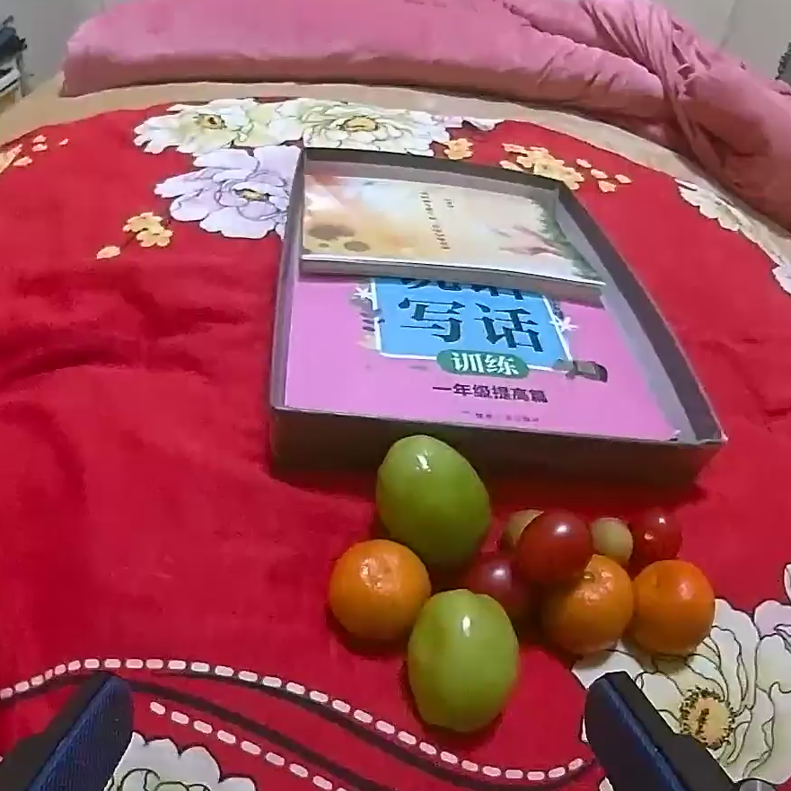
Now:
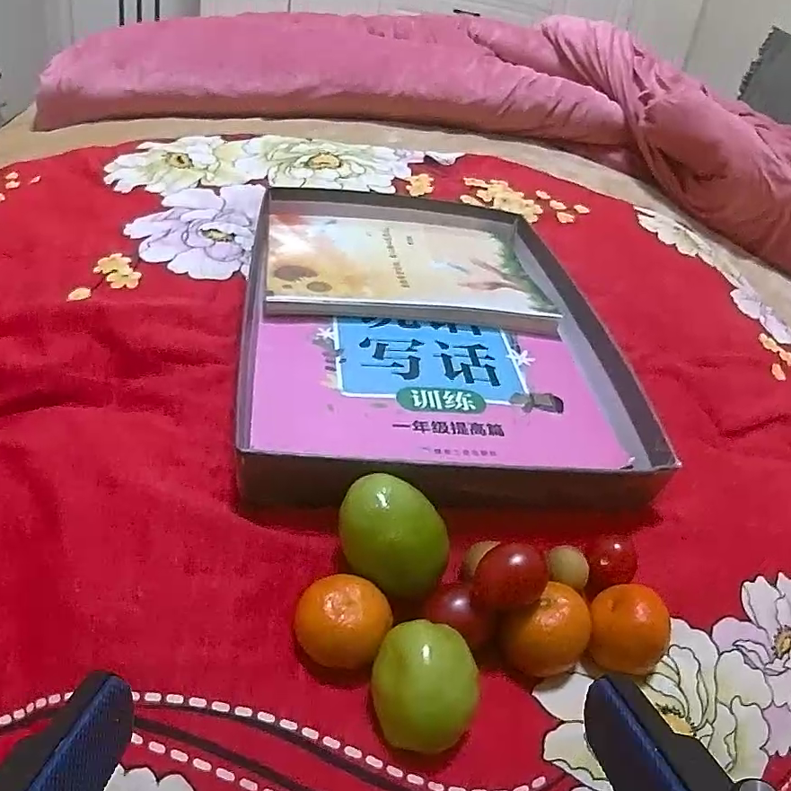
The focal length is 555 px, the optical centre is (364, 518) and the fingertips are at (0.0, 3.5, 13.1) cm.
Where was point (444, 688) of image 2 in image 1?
[482, 662]
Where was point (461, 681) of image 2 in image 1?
[501, 655]
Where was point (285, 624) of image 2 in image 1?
[319, 592]
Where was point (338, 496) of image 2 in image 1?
[377, 459]
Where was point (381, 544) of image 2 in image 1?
[420, 509]
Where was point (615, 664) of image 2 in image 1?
[656, 644]
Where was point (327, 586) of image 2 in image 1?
[363, 553]
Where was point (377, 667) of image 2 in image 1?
[414, 639]
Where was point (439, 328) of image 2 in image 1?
[480, 291]
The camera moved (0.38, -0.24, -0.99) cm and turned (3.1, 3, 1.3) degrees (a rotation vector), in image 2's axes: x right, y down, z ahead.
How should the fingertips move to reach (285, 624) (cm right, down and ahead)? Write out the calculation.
In image 1: (319, 592)
Lens distortion: small
Corrected for the turn = (319, 592) rotated by (-3.1, -3, -1.3) degrees = (291, 625)
Disparity in x = 291 − 285 = 6 px, too small to triangulate
Depth ≈ 22.0 cm
Right of the camera = (x − centre x) × depth / focal length = (285 − 364) × 22.0 / 555 = -3.1 cm
Down from the camera = (y − centre y) × depth / focal length = (624 − 518) × 22.0 / 555 = 4.2 cm
From the fingertips = (right, down, depth) − fingertips = (-3.1, 4.2, 22.0) − (0.0, 3.5, 13.1) = (-3.1, 0.7, 8.9) cm
Is that point where the fingertips would close? no
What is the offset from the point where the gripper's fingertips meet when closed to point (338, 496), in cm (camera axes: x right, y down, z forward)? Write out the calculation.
In image 1: (377, 459)
Lens distortion: small
Corrected for the turn = (377, 459) rotated by (-3.1, -3, -1.3) degrees = (347, 489)
Disparity in x = 347 − 338 = 9 px, too small to triangulate
Depth ≈ 24.8 cm
Right of the camera = (x − centre x) × depth / focal length = (338 − 364) × 24.8 / 555 = -1.2 cm
Down from the camera = (y − centre y) × depth / focal length = (496 − 518) × 24.8 / 555 = -1.0 cm
From the fingertips = (right, down, depth) − fingertips = (-1.2, -1.0, 24.8) − (0.0, 3.5, 13.1) = (-1.2, -4.5, 11.7) cm
Is that point where the fingertips would close? no
